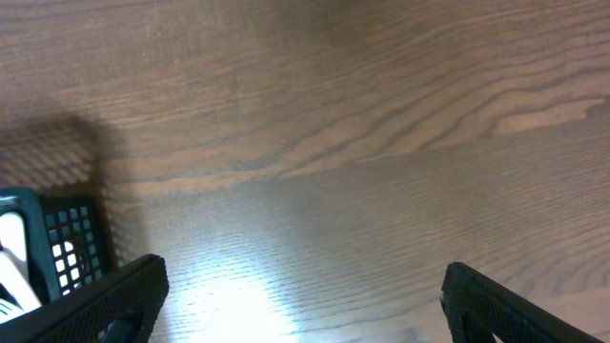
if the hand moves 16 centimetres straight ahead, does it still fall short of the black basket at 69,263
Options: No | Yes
No
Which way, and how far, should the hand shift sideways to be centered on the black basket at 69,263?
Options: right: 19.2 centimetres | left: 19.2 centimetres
left: 19.2 centimetres
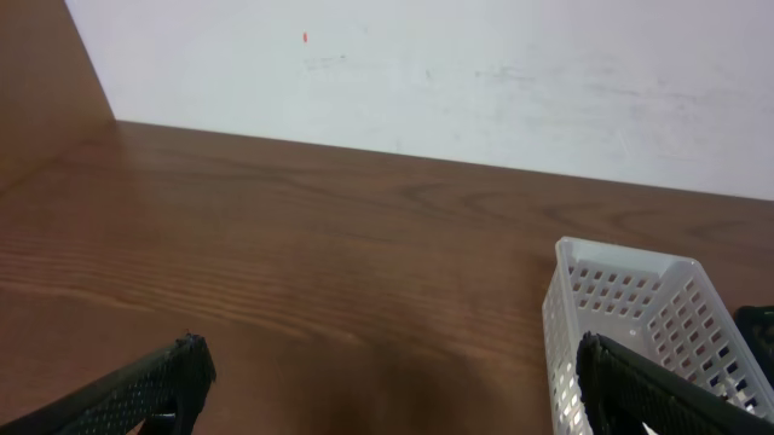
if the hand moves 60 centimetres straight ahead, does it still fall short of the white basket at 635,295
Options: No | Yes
No
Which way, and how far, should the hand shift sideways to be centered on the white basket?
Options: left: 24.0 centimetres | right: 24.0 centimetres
right: 24.0 centimetres
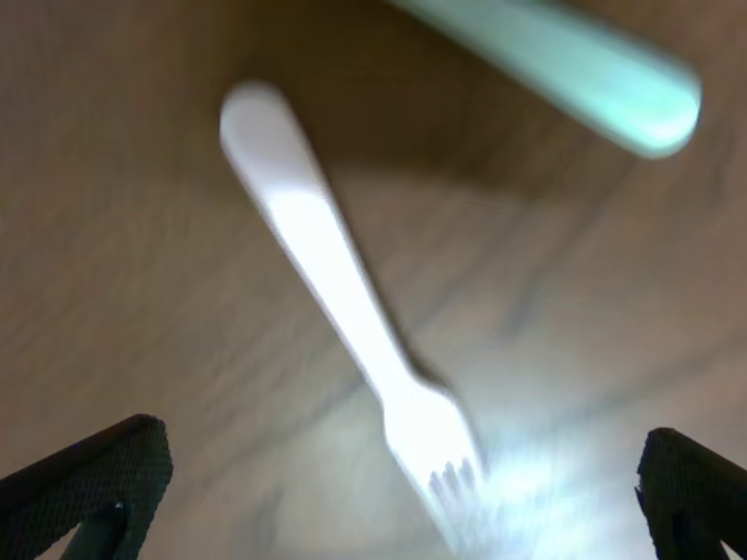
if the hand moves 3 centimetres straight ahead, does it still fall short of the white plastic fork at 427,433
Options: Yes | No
Yes
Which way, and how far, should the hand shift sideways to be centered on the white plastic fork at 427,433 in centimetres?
Right: 0.9 centimetres.
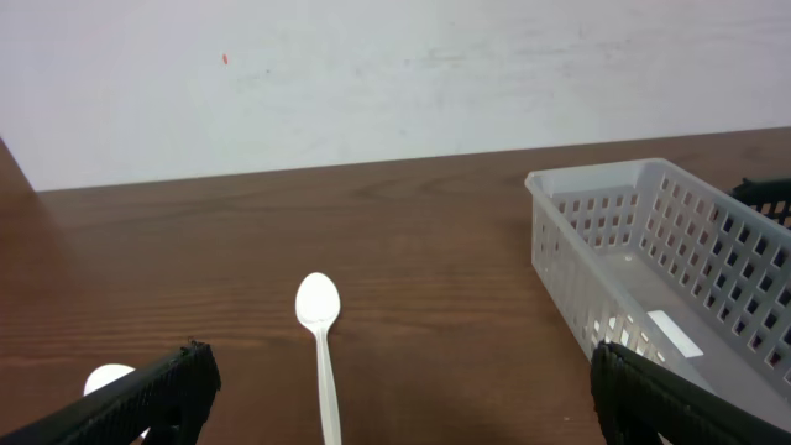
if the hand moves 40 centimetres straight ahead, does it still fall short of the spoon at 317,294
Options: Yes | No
No
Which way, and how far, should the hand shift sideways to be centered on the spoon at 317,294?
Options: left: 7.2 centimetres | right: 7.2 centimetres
left: 7.2 centimetres
